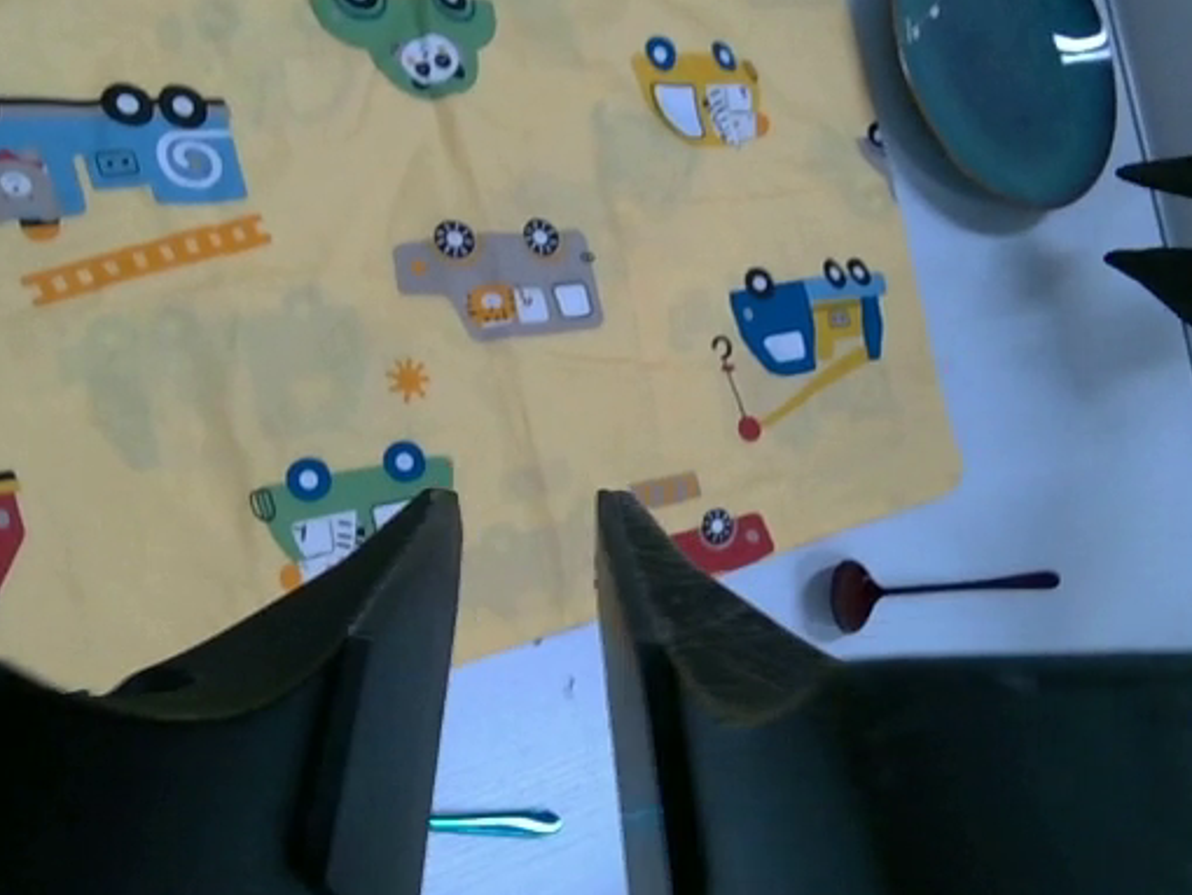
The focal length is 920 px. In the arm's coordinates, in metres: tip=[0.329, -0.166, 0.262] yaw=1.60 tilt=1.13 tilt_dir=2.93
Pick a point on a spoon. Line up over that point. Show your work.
Spoon: pixel (856, 590)
Spot straight below the gripper: (272, 547)
Gap right in the picture ≈ 0.306 m
Gap up in the picture ≈ -0.022 m
Picture right, in the arm's axes = (cos(yaw), sin(yaw)) = (cos(1.60), sin(1.60)) = (-0.029, 1.000)
Picture up, in the arm's axes = (-sin(yaw), cos(yaw)) = (-1.000, -0.029)
Move = gap right × picture right + gap up × picture up = 0.306 × (-0.029, 1.000) + (-0.022) × (-1.000, -0.029) = (0.013, 0.307) m
New position = tip + move = (0.329, -0.166) + (0.013, 0.307) = (0.342, 0.141) m
Distance to move = √(0.013² + 0.307²) = 0.307 m
Lined up before the move (within 0.02 m)? 0.307 ≥ 0.02, so no
